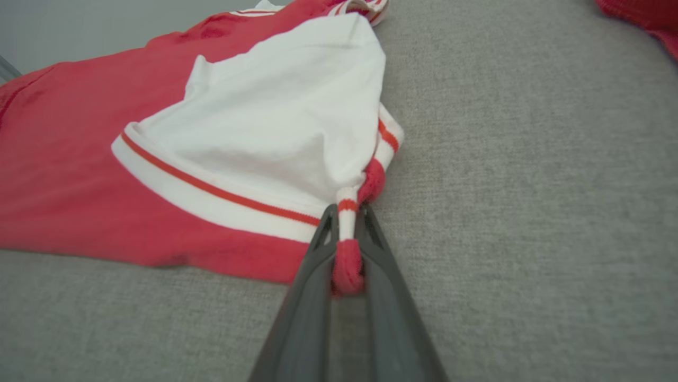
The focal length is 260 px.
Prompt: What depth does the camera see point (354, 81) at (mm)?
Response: 121

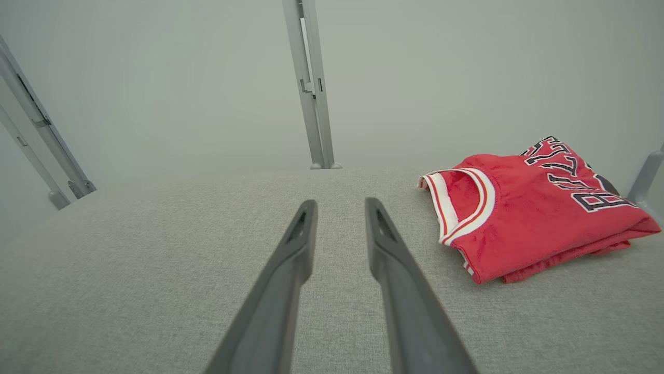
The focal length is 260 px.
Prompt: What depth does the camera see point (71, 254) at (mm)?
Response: 371

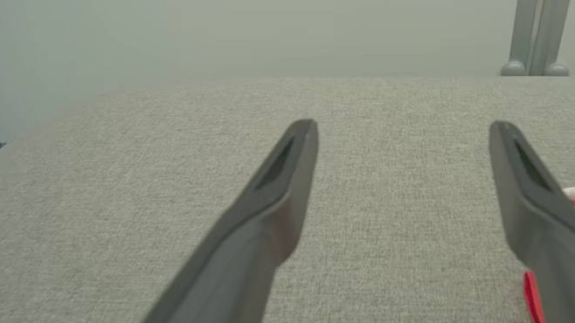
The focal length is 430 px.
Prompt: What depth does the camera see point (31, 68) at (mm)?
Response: 838

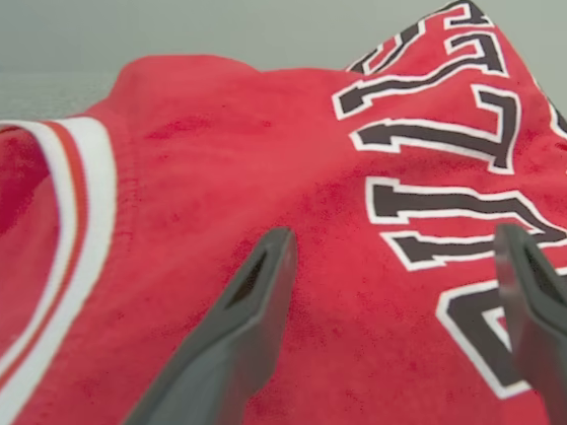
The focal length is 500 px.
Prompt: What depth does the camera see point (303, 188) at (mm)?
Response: 141

